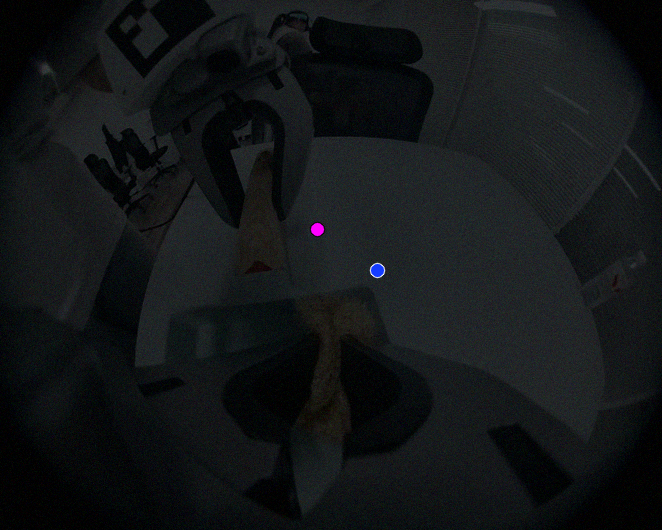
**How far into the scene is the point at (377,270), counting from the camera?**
About 0.141 meters

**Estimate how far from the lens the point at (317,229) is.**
About 0.162 meters

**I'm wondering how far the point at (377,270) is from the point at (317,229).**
About 0.075 meters

